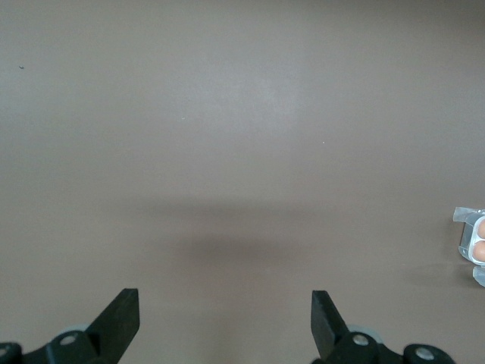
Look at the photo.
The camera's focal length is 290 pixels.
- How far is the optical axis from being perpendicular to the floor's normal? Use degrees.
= 83
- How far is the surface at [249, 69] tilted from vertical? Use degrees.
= 90
